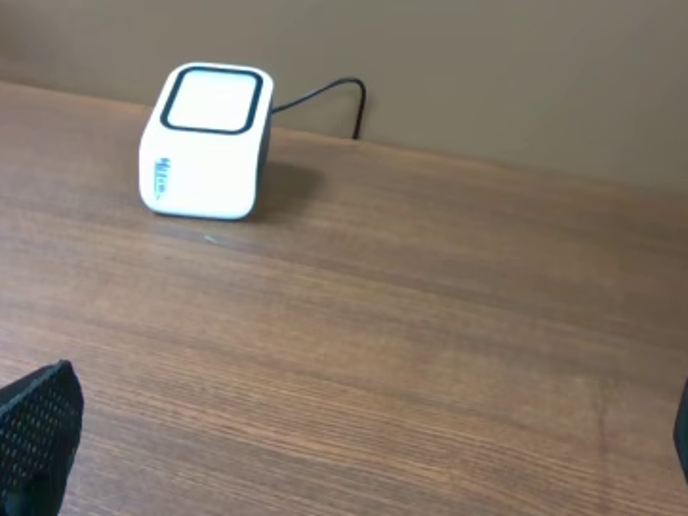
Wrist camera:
How wide do my fingers need to spread to hold the white scanner? Measure in millimetres. A rough figure will do.
Answer:
94 mm.
What is the depth value of the white scanner? Measure in millimetres. A rough figure will do.
Answer:
464 mm.
